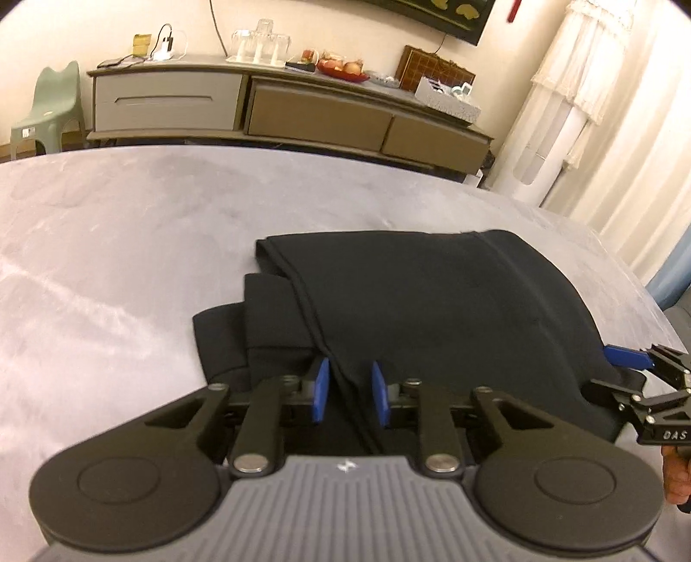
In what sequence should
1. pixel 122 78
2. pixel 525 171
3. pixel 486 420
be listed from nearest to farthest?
pixel 486 420 < pixel 122 78 < pixel 525 171

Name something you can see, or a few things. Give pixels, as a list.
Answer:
- folded black garment [432,311]

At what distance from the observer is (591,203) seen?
4.515ft

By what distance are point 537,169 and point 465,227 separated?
1.519 m

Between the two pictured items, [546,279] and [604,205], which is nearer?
[546,279]

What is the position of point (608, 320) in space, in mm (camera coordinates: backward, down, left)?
(-337, 36, -359)

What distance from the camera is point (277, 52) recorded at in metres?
0.954

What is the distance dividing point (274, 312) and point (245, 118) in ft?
3.771

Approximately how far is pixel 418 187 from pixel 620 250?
1650 mm

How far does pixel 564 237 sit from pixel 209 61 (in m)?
1.256

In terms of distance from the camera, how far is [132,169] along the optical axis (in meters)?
0.241

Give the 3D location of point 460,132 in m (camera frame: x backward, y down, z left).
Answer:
(-1.249, -0.729, -0.502)

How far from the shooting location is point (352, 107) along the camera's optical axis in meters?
1.081

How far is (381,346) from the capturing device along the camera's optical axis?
6.49 inches

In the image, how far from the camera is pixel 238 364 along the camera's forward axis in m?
0.142

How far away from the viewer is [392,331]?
0.570ft

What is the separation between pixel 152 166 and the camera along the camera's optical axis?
252 millimetres

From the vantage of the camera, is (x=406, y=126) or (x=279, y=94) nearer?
(x=279, y=94)
